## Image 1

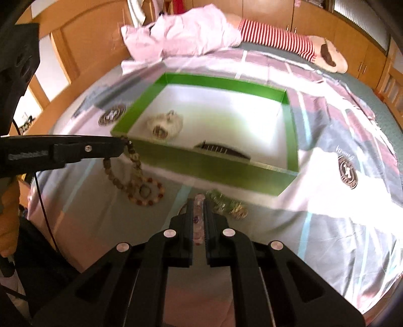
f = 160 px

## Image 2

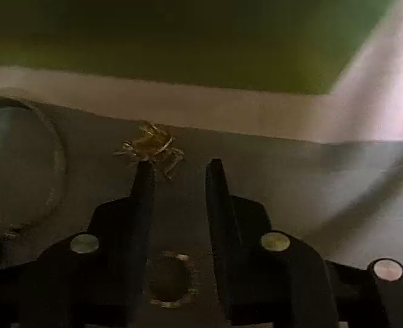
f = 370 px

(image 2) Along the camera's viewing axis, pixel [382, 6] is 3.3 inches out.
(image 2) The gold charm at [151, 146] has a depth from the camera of 5.6 inches.
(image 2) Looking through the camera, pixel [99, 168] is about 5.6 inches away.
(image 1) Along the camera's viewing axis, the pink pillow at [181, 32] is 19.1 inches out.
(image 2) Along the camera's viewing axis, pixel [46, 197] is 5.5 inches out.
